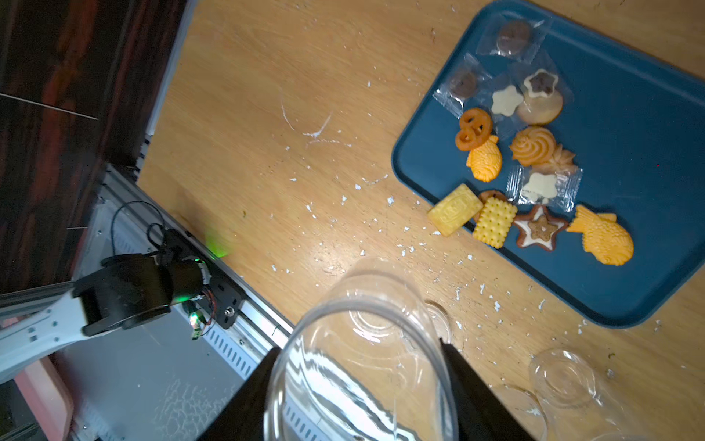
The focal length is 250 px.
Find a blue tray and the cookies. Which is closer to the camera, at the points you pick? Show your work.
Blue tray: pixel (629, 133), depth ≈ 24.9 cm
Cookies: pixel (492, 164), depth ≈ 27.5 cm
Depths: 24.9 < 27.5
Closer to the camera: blue tray
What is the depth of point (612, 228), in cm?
24.3
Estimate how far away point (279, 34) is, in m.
0.377
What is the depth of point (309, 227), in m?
0.371
